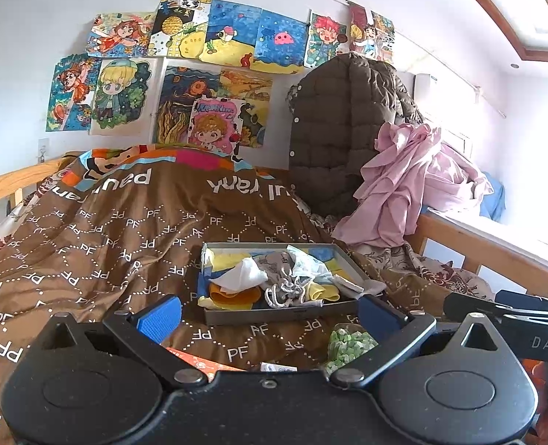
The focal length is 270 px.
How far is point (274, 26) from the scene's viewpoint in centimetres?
114.8

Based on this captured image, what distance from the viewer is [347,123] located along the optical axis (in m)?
0.93

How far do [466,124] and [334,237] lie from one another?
199.4 centimetres

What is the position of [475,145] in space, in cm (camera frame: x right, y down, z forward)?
(182.8, -71.3, 192.9)

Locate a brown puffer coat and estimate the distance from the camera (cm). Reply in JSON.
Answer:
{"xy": [339, 132], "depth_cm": 94.9}

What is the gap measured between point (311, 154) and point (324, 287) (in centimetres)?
65.4

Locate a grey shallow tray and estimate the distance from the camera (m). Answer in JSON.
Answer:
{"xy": [277, 315], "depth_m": 0.465}

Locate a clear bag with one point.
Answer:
[309, 264]

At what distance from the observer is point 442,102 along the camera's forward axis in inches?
59.23

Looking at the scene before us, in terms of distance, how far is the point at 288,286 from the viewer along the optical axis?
18.13 inches

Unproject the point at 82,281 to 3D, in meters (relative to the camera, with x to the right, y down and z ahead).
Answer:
(-0.338, 0.101, 0.391)

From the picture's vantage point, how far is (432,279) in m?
0.50

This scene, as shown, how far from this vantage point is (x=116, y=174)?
0.75 m

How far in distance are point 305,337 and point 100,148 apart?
1.17m

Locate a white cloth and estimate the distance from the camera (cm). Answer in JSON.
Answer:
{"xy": [242, 277], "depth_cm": 49.0}

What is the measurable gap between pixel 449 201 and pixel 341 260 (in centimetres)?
37.2

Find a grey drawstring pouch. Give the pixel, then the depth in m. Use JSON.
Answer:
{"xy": [288, 290], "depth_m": 0.463}

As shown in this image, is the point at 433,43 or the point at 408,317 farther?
the point at 433,43

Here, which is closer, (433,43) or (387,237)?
(387,237)

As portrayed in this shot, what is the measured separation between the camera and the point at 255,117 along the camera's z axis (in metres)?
1.26

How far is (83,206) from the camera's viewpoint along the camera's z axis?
1.974ft

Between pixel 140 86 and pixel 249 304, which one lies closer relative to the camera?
pixel 249 304
